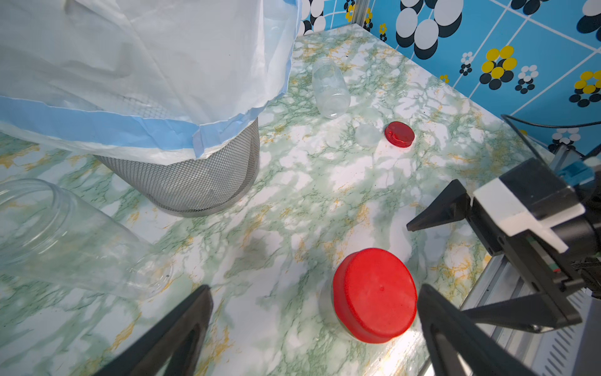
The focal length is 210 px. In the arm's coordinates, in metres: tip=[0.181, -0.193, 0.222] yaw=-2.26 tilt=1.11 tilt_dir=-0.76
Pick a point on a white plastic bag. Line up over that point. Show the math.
White plastic bag: pixel (136, 80)
Where the gripper would land: (289, 325)
Offset right in the picture ~ -0.114 m
Offset up in the picture ~ 0.110 m
Picture right, in the arm's axes = (cos(yaw), sin(yaw)) = (cos(-2.26), sin(-2.26)) = (-0.636, -0.772)
Picture up, in the arm's axes = (-sin(yaw), cos(yaw)) = (0.772, -0.636)
Move = offset right * picture right + offset up * picture up = -0.114 * (-0.636, -0.772) + 0.110 * (0.772, -0.636) = (0.157, 0.018) m
Goal = tip + move = (0.181, -0.193) + (0.157, 0.018) = (0.338, -0.175) m
Length of the move = sqrt(0.157**2 + 0.018**2) = 0.158 m
Lined up before moving (within 0.02 m)? 0.158 >= 0.02, so no
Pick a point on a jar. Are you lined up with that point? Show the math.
Jar: pixel (65, 244)
Where the gripper would land: (289, 325)
Offset right in the picture ~ -0.164 m
Offset up in the picture ~ 0.036 m
Picture right, in the arm's axes = (cos(yaw), sin(yaw)) = (cos(-2.26), sin(-2.26)) = (-0.636, -0.772)
Picture up, in the arm's axes = (-sin(yaw), cos(yaw)) = (0.772, -0.636)
Move = offset right * picture right + offset up * picture up = -0.164 * (-0.636, -0.772) + 0.036 * (0.772, -0.636) = (0.132, 0.104) m
Goal = tip + move = (0.181, -0.193) + (0.132, 0.104) = (0.313, -0.089) m
Length of the move = sqrt(0.132**2 + 0.104**2) = 0.168 m
Lined up (within 0.02 m)? 0.168 >= 0.02, so no
